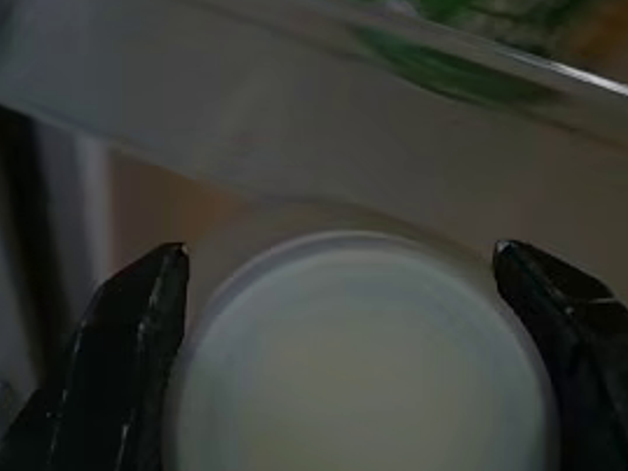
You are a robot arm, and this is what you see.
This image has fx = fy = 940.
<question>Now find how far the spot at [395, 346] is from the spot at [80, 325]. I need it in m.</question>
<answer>0.030</answer>
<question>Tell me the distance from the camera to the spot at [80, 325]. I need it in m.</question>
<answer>0.091</answer>
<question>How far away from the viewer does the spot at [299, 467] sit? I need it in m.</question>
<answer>0.087</answer>
